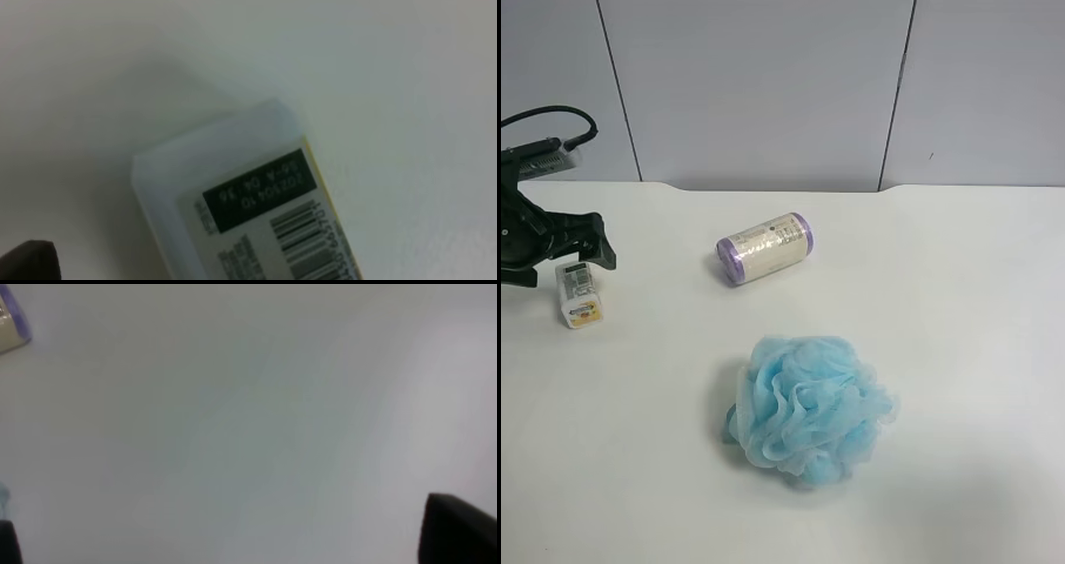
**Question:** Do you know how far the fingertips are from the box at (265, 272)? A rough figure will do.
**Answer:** 1cm.

